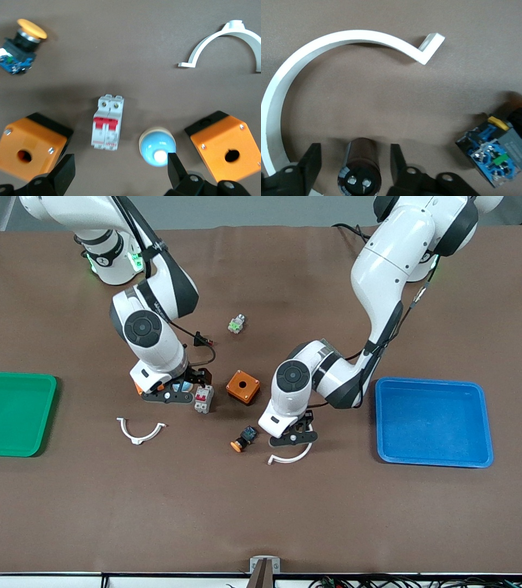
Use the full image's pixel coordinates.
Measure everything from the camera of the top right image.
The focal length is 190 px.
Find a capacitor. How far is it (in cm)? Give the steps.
Position in the image: (359, 167)
Opposite edges: (343, 163), (380, 175)
Size in the image = √((380 - 343)² + (175 - 163)²) = 39 px
True size ≈ 2.6 cm
Distance from the camera = focal length × true size / size in the image = 190 × 2.6 / 39 = 12.7 cm
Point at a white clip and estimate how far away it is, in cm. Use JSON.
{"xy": [281, 100], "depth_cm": 15.7}
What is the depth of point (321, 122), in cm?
16.7
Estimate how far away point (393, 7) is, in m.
0.16
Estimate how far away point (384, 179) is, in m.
0.17
